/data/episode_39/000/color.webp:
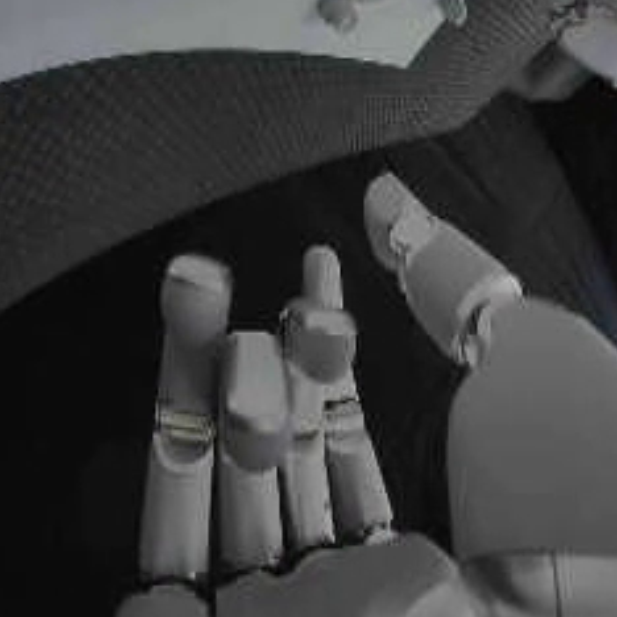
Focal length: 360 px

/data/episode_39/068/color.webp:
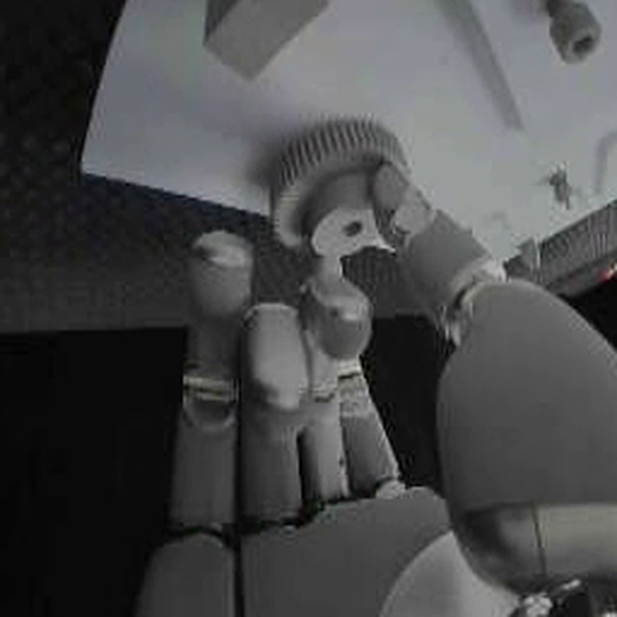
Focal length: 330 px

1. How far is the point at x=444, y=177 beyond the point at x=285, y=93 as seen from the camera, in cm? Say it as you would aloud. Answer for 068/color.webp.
Six centimetres.
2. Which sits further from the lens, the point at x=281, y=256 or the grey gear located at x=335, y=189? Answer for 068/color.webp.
The point at x=281, y=256.
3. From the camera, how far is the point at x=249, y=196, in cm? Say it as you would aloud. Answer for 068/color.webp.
Fourteen centimetres.
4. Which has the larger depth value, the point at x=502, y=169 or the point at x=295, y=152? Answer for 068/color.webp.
The point at x=502, y=169.
